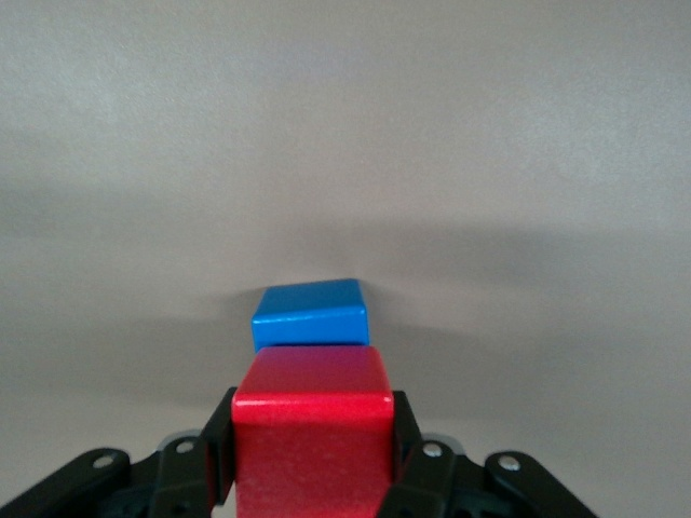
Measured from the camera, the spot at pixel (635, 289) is 22.9 cm away.
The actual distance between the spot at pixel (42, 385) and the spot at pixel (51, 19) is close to 18.1 cm.
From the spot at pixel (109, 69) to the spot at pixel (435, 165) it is 16.1 cm.
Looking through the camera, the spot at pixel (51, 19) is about 18.7 cm away.
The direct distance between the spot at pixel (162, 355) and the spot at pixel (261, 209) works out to 9.5 cm.
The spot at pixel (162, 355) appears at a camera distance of 22.2 cm.
